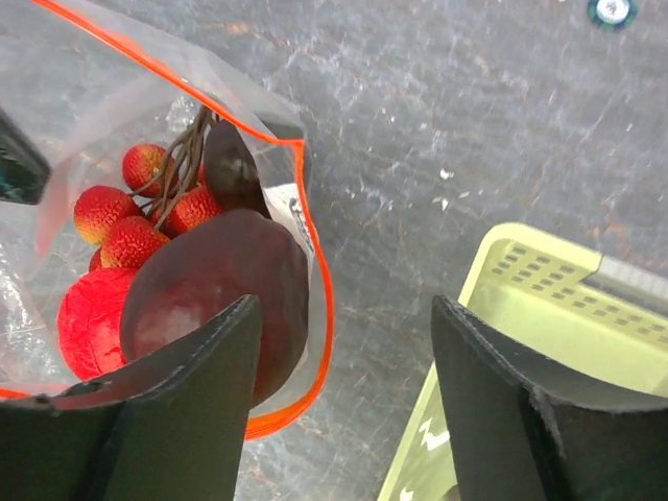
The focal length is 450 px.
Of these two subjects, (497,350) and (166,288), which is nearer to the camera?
(497,350)

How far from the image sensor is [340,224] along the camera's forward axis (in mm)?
353

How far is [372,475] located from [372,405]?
0.150ft

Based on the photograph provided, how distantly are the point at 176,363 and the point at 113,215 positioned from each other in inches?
8.68

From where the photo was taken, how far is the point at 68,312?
0.728 ft

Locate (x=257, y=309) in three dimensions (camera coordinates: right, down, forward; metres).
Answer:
(-0.023, 0.018, 0.137)

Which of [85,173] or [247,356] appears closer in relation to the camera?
[247,356]

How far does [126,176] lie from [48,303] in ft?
0.44

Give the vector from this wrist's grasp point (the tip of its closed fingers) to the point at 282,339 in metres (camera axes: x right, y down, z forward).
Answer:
(-0.024, 0.018, 0.027)

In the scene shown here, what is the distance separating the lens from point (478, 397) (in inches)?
3.58

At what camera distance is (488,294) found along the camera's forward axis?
32.8 centimetres

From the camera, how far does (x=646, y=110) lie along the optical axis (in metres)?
0.36

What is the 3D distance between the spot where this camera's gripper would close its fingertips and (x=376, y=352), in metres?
0.19

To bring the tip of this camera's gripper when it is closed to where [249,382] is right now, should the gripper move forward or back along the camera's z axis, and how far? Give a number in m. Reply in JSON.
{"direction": "back", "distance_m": 0.023}

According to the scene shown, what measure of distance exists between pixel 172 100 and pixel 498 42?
28.6 centimetres

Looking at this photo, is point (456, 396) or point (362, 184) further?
point (362, 184)

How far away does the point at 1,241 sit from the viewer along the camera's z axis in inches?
14.67

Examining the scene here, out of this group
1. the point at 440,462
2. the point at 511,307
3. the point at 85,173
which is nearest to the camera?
the point at 440,462

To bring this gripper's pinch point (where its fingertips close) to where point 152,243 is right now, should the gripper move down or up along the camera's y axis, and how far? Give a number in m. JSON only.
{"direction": "up", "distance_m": 0.021}

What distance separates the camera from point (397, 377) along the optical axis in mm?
321

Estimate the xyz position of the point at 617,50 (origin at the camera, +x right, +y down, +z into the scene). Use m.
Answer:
(0.241, -0.170, 0.372)

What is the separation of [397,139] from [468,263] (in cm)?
11.6

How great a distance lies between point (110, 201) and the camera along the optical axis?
28.2 cm

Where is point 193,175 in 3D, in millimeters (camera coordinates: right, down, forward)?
(-90, -48, 292)

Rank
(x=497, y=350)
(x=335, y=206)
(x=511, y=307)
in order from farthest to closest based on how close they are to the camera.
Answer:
(x=335, y=206)
(x=511, y=307)
(x=497, y=350)

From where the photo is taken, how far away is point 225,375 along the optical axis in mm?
103

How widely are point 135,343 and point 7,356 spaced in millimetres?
256
